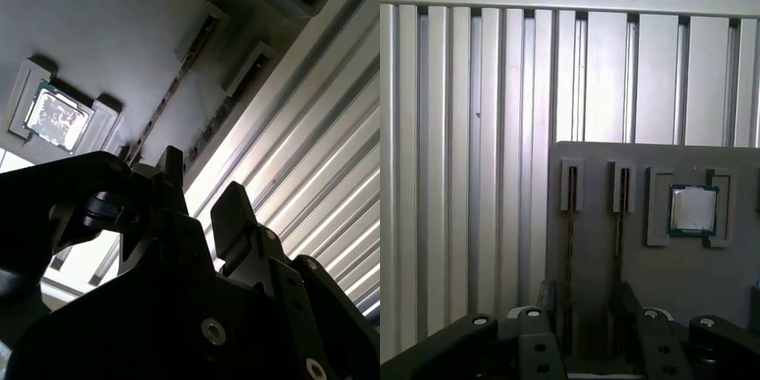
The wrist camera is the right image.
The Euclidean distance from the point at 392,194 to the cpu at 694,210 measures twenty-three centimetres.
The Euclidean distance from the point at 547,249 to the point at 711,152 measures fourteen centimetres.
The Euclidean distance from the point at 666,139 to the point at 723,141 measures five centimetres.
